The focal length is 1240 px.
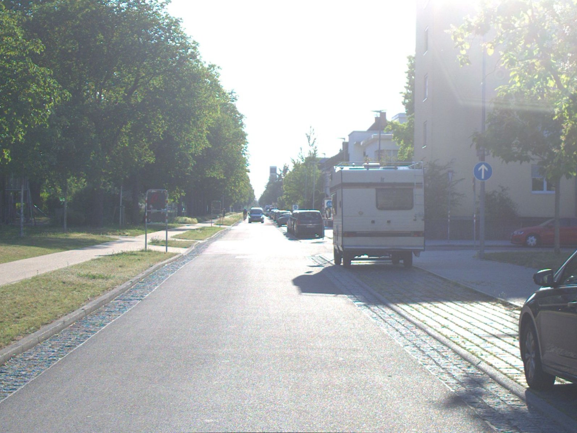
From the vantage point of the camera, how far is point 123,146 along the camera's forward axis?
63.7 m

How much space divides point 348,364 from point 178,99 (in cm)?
5270

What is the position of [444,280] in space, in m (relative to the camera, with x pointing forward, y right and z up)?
(27.97, 3.52, -1.43)

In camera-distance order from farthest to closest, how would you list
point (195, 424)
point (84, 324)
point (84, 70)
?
point (84, 70)
point (84, 324)
point (195, 424)

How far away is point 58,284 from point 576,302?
15703 mm

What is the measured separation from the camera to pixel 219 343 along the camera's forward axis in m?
14.5

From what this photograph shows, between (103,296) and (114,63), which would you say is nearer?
(103,296)

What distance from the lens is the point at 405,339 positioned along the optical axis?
15616 millimetres

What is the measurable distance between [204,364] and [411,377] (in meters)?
2.09

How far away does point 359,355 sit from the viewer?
544 inches

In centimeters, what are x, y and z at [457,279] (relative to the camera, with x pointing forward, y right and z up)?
(2766, 377, -141)

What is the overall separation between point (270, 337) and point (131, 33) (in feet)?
162

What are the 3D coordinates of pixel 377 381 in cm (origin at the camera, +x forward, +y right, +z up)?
(1134, 81, -150)

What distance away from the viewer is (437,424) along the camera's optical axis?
9.24 meters

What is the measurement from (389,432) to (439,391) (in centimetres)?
224

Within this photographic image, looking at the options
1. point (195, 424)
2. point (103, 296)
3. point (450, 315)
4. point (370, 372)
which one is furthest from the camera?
point (103, 296)

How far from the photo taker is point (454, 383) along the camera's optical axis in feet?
37.8

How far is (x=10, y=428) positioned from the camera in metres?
8.76

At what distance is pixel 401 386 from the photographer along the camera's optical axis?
11179mm

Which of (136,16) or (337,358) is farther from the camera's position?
(136,16)

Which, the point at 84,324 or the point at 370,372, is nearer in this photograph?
the point at 370,372

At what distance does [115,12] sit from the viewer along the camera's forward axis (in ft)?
205

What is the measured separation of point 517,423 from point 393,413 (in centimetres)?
96
